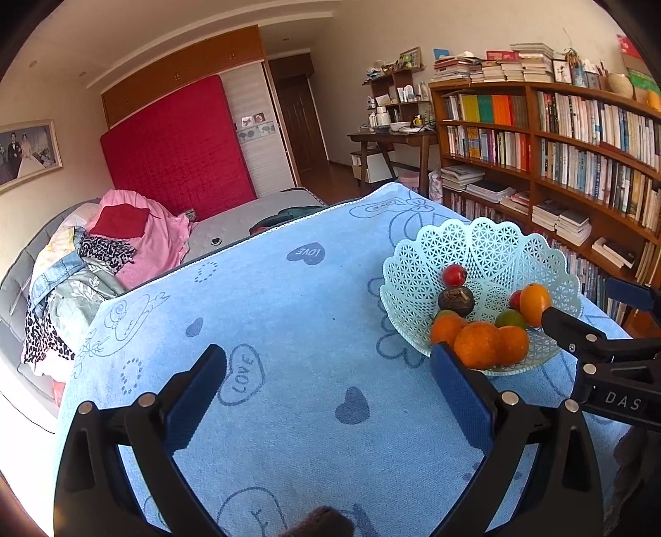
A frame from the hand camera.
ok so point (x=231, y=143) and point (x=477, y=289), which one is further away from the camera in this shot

point (x=231, y=143)

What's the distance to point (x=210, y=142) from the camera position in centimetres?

246 cm

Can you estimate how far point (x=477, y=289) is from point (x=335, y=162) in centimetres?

512 cm

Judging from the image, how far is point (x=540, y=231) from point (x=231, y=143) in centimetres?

305 cm

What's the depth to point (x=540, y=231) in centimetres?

101 cm

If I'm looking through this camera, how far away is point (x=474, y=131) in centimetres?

125 cm

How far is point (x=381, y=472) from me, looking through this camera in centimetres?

15 cm

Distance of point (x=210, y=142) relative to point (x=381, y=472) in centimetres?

317 cm

